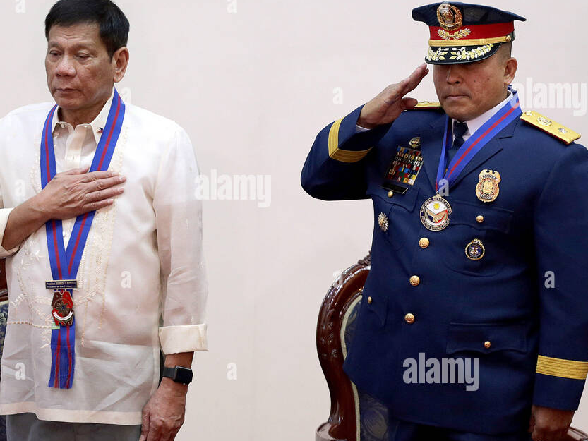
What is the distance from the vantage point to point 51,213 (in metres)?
1.97

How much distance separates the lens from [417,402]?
2.06m

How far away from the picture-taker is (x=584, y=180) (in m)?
2.01

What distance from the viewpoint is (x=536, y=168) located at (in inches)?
79.2

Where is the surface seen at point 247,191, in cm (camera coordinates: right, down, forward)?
(-17, -11, 343)

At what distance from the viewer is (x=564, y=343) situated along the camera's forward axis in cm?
194

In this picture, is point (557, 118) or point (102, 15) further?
point (557, 118)

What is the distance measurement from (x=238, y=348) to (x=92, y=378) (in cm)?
151

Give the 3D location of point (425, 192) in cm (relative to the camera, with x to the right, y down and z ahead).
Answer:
(30, -6, 212)

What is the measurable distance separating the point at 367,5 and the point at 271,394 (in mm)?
1498

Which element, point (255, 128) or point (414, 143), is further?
point (255, 128)

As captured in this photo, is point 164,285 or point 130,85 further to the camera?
point 130,85

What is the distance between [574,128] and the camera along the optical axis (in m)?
3.45

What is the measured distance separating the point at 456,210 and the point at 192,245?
0.59 metres

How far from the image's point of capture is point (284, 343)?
3.47 m

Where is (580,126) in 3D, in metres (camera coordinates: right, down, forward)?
(1.05, -0.35, 3.46)

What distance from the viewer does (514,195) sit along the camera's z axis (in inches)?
78.9

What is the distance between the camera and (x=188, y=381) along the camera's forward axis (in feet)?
6.73

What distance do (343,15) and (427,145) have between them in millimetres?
1370

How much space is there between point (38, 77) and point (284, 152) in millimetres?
951

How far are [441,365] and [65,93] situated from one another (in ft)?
3.35
